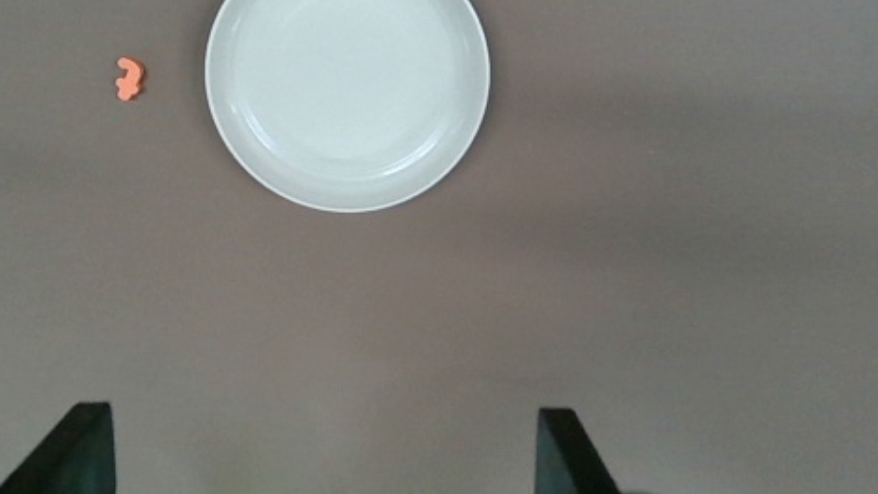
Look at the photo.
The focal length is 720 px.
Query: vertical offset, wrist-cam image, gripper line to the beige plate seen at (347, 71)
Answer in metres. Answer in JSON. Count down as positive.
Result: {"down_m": -0.082}
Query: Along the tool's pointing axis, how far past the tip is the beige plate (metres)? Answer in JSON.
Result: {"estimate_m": 0.372}
